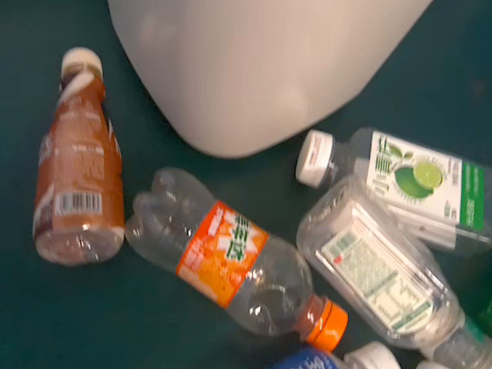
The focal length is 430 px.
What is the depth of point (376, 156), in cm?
33.7
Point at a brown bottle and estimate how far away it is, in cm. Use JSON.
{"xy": [79, 195], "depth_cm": 27.3}
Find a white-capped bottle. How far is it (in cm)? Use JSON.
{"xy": [440, 192], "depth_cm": 33.4}
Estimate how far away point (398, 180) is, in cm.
33.2
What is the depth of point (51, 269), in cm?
31.1
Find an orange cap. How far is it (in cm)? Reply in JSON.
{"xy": [324, 337], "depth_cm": 27.9}
